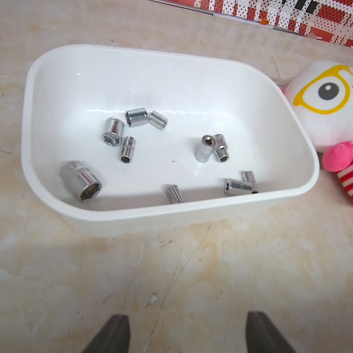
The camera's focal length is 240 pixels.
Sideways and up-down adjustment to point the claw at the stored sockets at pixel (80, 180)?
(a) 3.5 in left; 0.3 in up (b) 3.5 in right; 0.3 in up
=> a
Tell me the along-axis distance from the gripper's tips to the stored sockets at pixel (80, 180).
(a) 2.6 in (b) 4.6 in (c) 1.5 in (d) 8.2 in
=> b
